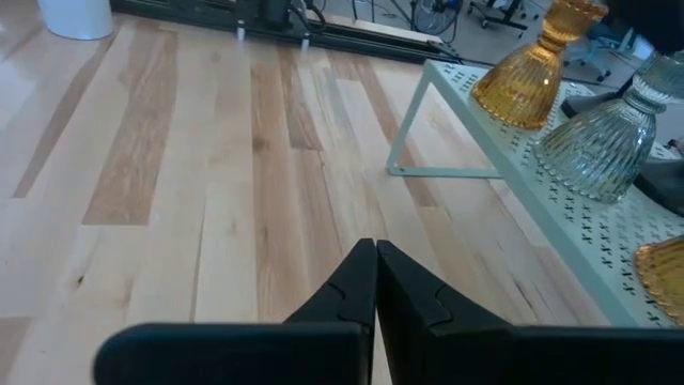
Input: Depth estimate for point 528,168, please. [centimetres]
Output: It's about 24 cm away.
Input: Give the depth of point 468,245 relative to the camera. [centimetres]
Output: 36 cm.
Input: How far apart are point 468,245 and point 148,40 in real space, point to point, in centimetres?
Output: About 49 cm.
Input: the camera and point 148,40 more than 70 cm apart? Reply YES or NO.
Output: NO.
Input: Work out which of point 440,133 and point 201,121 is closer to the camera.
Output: The closer one is point 201,121.
